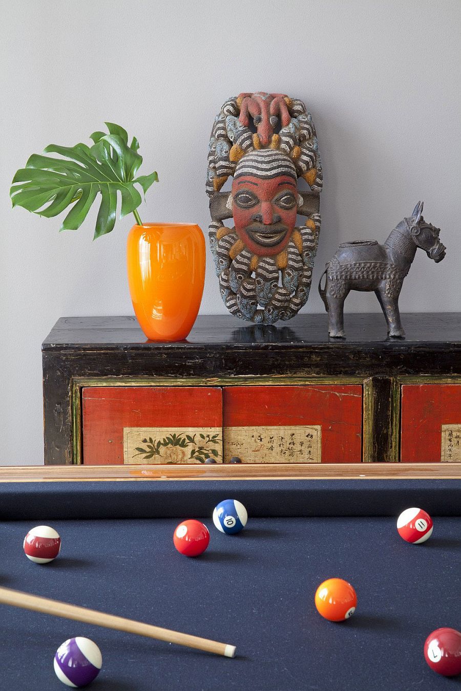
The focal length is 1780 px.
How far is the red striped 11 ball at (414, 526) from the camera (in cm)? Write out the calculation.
Edges: (396, 526), (433, 526)
Physical size ≈ 6.0 cm
Apparent size = 433 − 396 = 37 px
Depth = focal length × physical size ÷ apparent size = 1780 × 6.0 ÷ 37 = 288.6 cm
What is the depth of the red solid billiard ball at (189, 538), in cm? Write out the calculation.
Edges: (191, 519), (191, 557)
Physical size ≈ 6.1 cm
Apparent size = 557 − 519 = 38 px
Depth = focal length × physical size ÷ apparent size = 1780 × 6.1 ÷ 38 = 285.7 cm
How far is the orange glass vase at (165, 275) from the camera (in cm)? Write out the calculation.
Edges: (165, 223), (165, 342)
Physical size ≈ 27.4 cm
Apparent size = 342 − 223 = 119 px
Depth = focal length × physical size ÷ apparent size = 1780 × 27.4 ÷ 119 = 409.8 cm
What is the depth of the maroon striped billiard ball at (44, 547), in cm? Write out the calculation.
Edges: (42, 525), (42, 564)
Physical size ≈ 6.1 cm
Apparent size = 564 − 525 = 39 px
Depth = focal length × physical size ÷ apparent size = 1780 × 6.1 ÷ 39 = 278.4 cm
